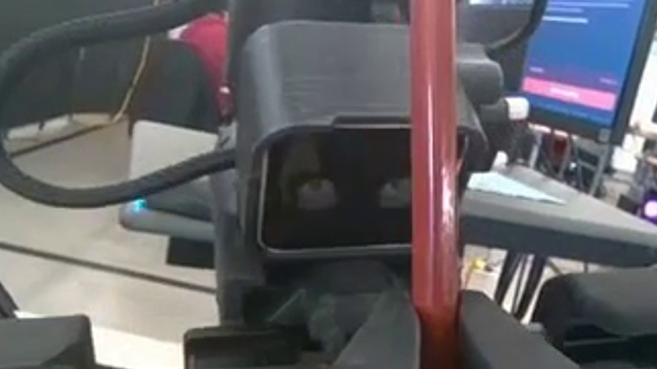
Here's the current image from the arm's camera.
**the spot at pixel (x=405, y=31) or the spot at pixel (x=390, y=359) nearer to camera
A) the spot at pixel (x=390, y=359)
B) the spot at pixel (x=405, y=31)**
A) the spot at pixel (x=390, y=359)

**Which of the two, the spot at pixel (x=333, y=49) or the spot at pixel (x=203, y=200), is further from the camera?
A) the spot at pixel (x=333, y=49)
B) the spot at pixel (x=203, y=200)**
B) the spot at pixel (x=203, y=200)

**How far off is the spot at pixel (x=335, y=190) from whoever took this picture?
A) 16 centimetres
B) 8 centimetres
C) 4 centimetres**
A) 16 centimetres

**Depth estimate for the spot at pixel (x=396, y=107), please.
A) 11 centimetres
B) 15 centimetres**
B) 15 centimetres

